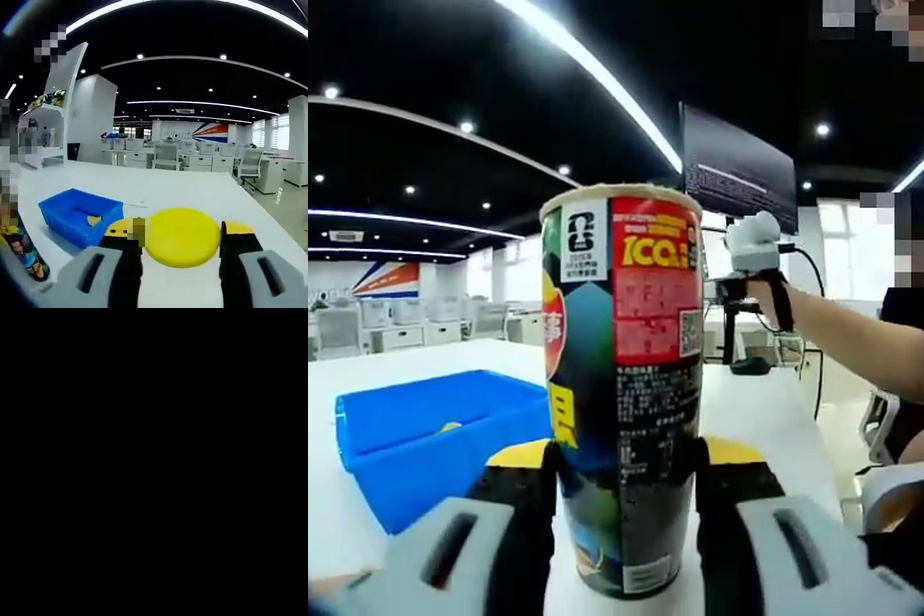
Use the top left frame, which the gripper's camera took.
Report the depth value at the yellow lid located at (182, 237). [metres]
0.08 meters
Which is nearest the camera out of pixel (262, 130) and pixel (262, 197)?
pixel (262, 197)
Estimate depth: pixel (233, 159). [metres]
2.10 meters
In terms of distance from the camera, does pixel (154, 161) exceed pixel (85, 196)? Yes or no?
yes
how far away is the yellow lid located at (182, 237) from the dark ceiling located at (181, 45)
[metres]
2.93 meters
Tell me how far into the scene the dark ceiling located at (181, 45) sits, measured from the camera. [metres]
1.98 meters
